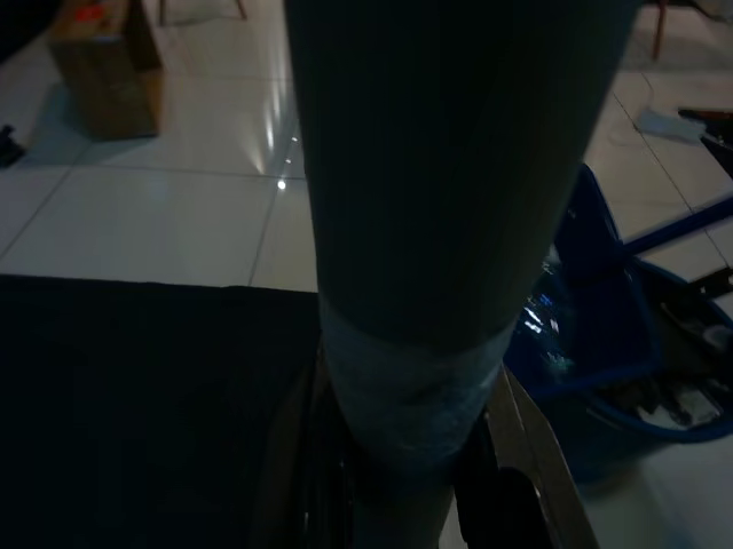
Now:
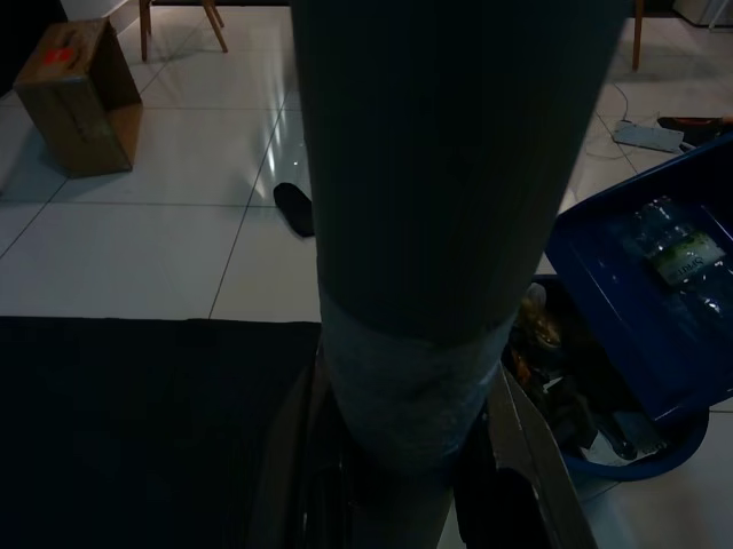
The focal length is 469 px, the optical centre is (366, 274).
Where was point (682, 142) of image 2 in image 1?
[704, 133]
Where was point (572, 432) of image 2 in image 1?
[639, 397]
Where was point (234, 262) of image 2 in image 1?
[270, 232]
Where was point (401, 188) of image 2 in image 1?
moved
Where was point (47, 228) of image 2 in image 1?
[76, 190]
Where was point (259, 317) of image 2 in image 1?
[300, 286]
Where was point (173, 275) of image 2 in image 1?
[210, 242]
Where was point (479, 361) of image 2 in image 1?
on the gripper
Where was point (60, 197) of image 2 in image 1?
[86, 159]
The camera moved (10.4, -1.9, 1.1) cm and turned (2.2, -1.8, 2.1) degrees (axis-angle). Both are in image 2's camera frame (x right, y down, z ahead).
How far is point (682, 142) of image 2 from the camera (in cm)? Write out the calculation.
In image 1: (704, 133)
Lens distortion: too large to triangulate
Depth by eye ≈ 127.0 cm
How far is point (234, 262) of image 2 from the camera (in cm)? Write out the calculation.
In image 1: (270, 232)
Lens distortion: small
With the camera's turn undone = (270, 232) rotated by (-2.2, 1.8, -2.1) degrees = (284, 254)
Parallax in x = 284 − 234 = 50 px
Pixels from centre = 284 − 366 = -82 px
Depth = (focal length × move right − pixels from centre × move ahead) ÷ parallax = (469 × 10.4 − (-82) × 1.1) ÷ 50 = (4877.6 − (-90.2)) ÷ 50 = 4967.8 ÷ 50 = 99.4 cm
